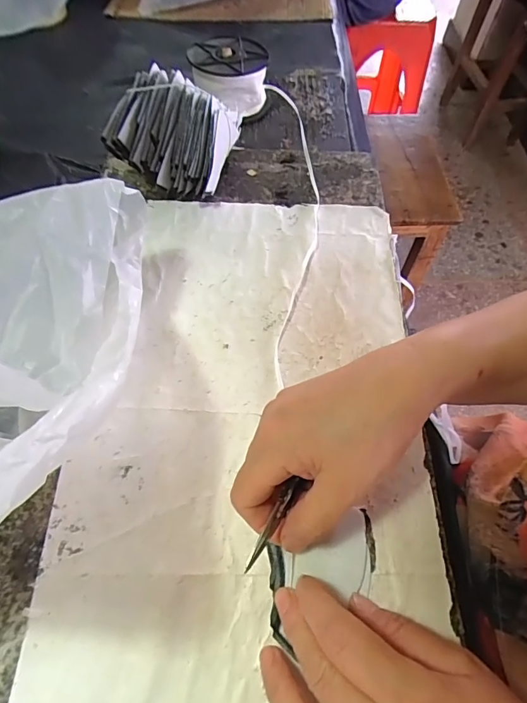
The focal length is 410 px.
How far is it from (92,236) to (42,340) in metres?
0.073

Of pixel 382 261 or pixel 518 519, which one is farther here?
pixel 382 261

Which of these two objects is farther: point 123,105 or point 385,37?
point 385,37

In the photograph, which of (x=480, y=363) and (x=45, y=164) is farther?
(x=45, y=164)

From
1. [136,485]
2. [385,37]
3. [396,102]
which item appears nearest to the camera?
[136,485]

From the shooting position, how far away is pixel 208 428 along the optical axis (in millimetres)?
299

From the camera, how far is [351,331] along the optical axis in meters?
0.342

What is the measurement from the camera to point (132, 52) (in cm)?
64.8

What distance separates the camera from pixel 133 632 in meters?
0.236

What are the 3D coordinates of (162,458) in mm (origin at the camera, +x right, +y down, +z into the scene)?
(-70, 74, 288)

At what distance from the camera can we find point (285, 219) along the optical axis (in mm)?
407

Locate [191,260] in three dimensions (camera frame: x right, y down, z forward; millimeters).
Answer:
(-66, -84, 379)

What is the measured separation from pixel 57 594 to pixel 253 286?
260 mm

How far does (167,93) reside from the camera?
1.253 feet

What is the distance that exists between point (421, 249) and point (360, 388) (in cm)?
72.8

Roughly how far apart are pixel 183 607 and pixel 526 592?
237 mm

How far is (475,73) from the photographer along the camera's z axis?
5.943 ft

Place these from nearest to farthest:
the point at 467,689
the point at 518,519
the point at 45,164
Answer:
the point at 467,689, the point at 518,519, the point at 45,164

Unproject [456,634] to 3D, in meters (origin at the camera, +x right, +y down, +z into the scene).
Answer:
(0.111, 0.163, 0.238)

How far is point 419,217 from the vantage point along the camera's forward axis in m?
0.760

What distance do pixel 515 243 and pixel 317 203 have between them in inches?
52.53

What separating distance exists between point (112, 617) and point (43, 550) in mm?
60

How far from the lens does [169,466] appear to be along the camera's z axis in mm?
285
